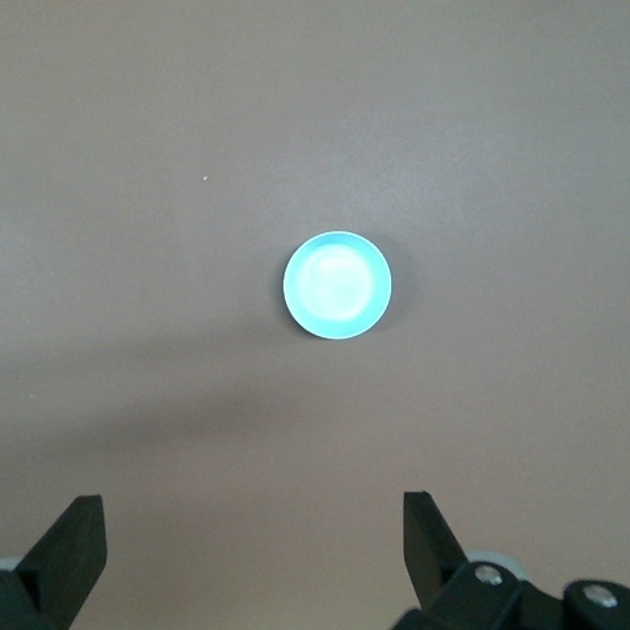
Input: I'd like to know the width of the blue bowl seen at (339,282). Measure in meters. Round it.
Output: 0.12
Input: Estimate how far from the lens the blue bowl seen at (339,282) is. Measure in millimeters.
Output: 590
